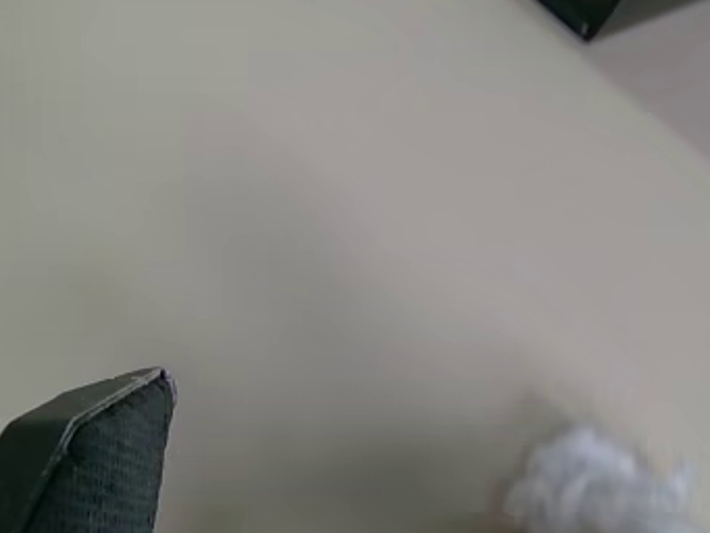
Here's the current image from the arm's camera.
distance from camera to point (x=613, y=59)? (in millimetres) 341 millimetres
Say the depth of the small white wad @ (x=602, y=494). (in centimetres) 19.1 centimetres
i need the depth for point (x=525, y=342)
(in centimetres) 21.5 centimetres
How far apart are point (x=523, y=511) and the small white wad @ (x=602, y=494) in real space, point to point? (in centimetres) 2.4 centimetres
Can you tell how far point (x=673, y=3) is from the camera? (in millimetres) 382 millimetres
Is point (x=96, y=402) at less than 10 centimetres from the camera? yes
